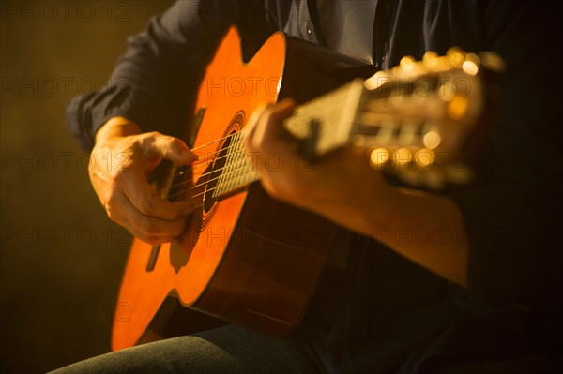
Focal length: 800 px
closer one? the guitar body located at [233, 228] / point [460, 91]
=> Point [460, 91].
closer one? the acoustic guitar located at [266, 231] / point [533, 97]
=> Point [533, 97].
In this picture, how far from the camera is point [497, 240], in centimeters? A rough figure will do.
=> 77cm.
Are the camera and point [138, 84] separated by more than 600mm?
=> Yes.
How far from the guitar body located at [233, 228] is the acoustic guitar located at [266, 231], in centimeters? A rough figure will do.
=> 4cm.
